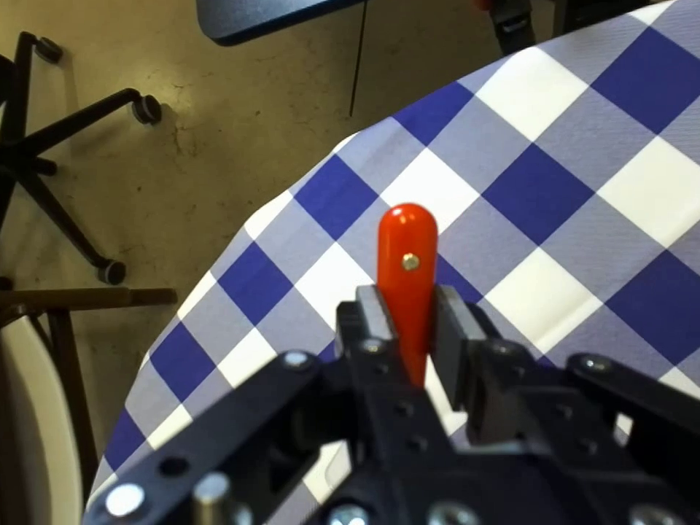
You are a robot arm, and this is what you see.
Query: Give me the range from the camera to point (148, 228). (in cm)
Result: I'd estimate 131.6 cm.
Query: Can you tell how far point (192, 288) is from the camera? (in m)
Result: That's 1.259 m.
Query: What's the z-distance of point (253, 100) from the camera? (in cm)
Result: 124.0 cm.
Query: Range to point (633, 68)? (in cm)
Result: 30.2 cm from the camera.
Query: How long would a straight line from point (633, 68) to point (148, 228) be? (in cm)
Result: 121.2 cm
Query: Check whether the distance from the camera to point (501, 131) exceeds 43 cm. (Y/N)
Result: N
